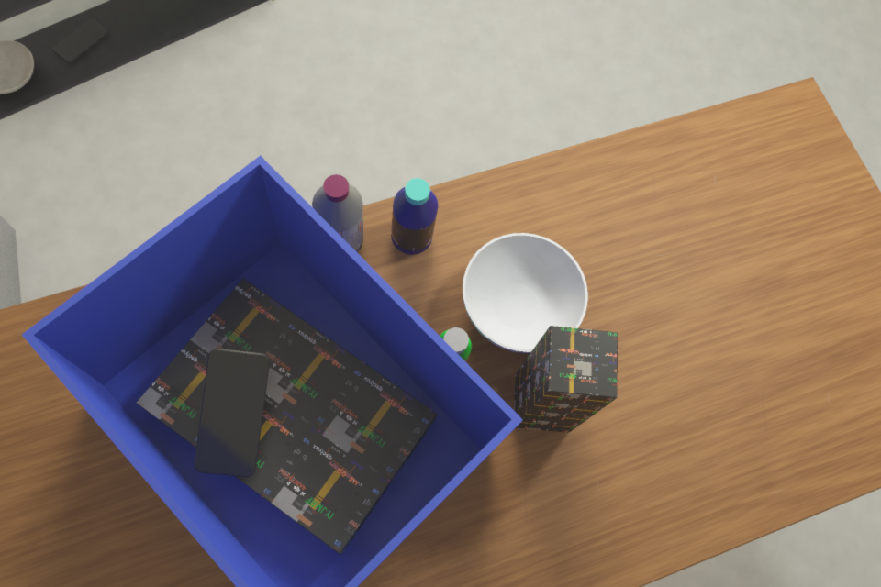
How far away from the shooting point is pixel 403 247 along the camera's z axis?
105.5cm

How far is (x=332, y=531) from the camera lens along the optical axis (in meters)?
0.888

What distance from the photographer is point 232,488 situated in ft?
3.110

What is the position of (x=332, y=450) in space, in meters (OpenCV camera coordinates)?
(-0.126, 0.183, 0.918)

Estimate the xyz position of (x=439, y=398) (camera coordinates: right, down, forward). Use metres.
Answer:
(-0.002, 0.129, 0.968)

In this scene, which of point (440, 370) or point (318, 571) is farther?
point (318, 571)

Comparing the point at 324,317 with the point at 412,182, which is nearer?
the point at 412,182

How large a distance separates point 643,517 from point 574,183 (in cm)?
46.6

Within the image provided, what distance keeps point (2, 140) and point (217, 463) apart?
5.079 ft

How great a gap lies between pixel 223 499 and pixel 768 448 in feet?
2.270

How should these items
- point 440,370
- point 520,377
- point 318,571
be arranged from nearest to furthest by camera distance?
1. point 440,370
2. point 318,571
3. point 520,377

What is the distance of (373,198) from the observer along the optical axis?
6.753ft

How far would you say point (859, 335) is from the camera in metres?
1.090

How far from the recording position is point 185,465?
95.2 centimetres

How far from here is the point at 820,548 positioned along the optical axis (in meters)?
1.851

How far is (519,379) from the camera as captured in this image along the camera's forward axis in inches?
38.97

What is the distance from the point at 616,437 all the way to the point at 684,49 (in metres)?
1.652
